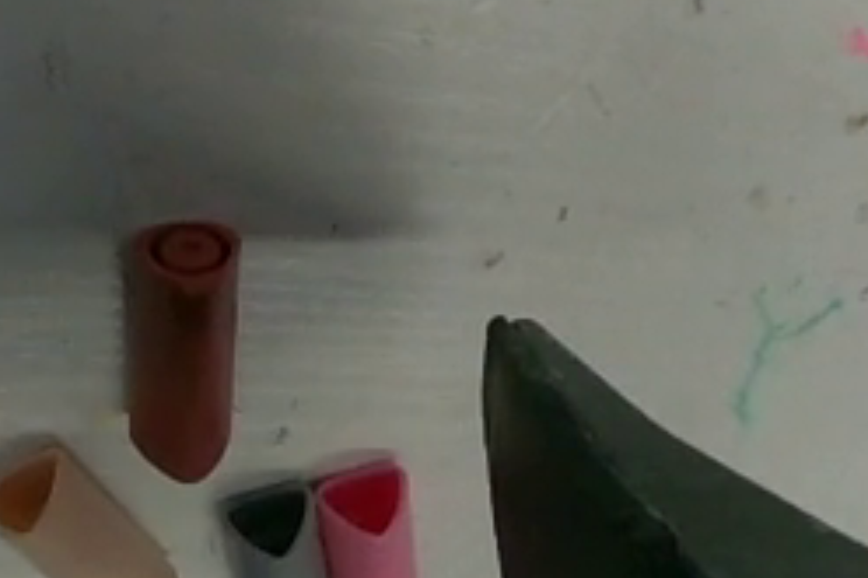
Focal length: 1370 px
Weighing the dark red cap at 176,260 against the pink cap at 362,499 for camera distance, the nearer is the dark red cap.
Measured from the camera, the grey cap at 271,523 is 18 centimeters away.
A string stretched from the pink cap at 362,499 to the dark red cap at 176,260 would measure 5 centimeters.
